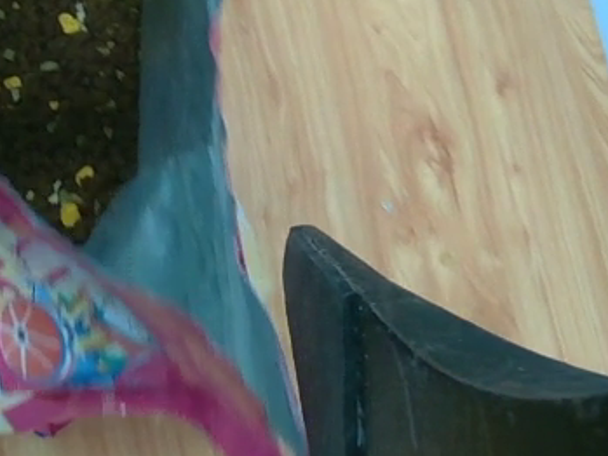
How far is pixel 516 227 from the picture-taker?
1.698 ft

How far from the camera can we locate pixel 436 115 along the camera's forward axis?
0.504m

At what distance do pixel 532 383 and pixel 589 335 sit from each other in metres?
0.483

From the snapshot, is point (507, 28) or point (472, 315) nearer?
point (472, 315)

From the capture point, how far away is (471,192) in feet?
1.665

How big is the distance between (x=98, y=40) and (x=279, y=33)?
0.175 meters

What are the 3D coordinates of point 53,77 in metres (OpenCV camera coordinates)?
(-0.108, -0.065, 0.307)

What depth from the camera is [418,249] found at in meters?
0.489

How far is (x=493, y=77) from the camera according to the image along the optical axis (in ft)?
1.719

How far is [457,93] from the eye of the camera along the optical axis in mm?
512

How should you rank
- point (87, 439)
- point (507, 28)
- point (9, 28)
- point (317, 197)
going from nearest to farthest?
1. point (9, 28)
2. point (87, 439)
3. point (317, 197)
4. point (507, 28)

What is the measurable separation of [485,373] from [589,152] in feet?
1.643

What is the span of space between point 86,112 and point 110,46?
0.106 feet

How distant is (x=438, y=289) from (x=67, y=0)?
29.1 cm

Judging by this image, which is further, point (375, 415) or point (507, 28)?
point (507, 28)

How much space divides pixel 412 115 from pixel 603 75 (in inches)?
6.10

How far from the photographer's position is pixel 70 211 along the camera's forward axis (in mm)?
305

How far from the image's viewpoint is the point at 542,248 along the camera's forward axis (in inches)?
20.60

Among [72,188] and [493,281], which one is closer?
[72,188]

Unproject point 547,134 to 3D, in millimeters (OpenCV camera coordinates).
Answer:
(160, -64, 535)

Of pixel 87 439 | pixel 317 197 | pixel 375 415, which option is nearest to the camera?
pixel 375 415

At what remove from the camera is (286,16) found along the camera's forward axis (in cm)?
47.1

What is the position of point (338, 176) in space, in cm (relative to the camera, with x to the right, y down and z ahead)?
(2.0, -3.2, 47.3)
